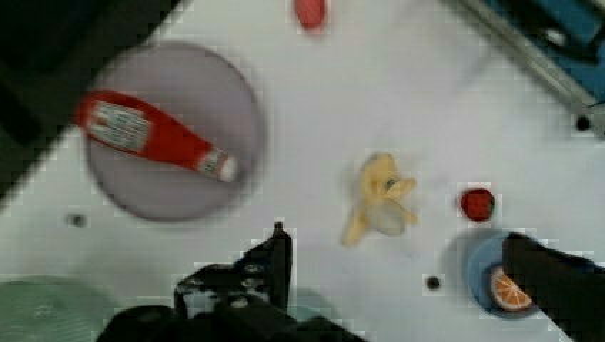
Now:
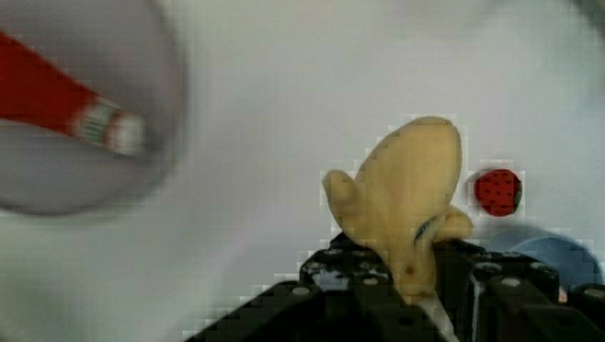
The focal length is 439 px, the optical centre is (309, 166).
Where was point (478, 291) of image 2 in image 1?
on the gripper
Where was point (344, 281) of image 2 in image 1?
on the gripper
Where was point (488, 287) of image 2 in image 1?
on the gripper
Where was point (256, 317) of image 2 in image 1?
on the gripper
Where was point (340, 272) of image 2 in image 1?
on the gripper
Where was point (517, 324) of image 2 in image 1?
on the gripper
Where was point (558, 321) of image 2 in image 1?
on the gripper
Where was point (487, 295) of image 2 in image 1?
on the gripper
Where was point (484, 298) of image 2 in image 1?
on the gripper
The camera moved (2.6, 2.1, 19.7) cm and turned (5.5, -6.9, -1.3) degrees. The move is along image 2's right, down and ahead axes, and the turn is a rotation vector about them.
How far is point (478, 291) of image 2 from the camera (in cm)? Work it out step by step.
In image 1: it moves with the camera, so can't triangulate
Depth by eye ≈ 12.5 cm
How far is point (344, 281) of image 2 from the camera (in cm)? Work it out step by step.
In image 1: it moves with the camera, so can't triangulate
Depth by eye ≈ 11.7 cm
